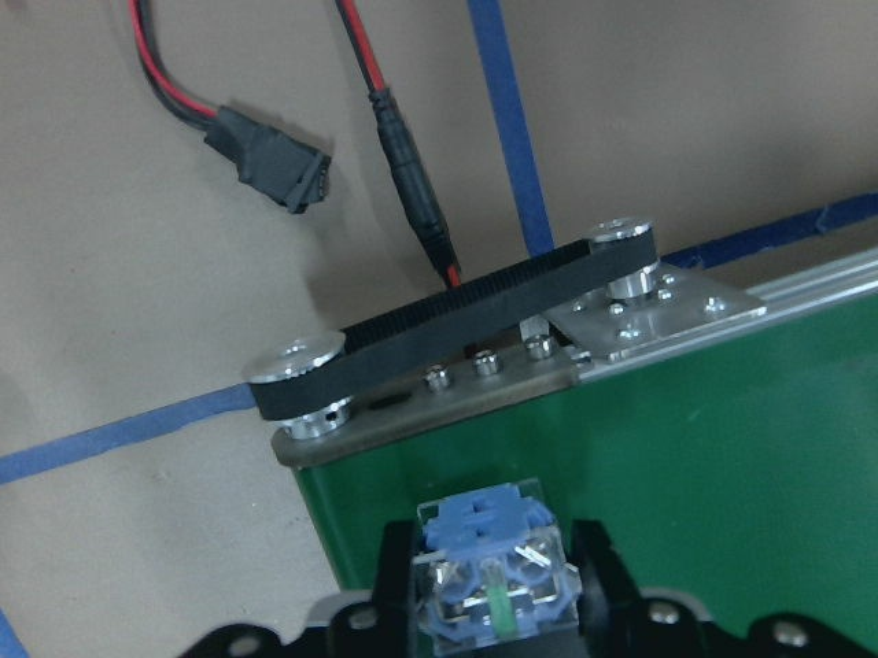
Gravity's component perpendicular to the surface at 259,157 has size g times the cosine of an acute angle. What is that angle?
5°

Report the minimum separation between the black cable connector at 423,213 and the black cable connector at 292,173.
0.7in

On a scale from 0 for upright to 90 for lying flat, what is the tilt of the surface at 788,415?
89°

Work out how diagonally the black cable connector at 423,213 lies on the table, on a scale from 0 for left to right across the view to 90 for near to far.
68°

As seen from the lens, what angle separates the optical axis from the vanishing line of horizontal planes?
72°

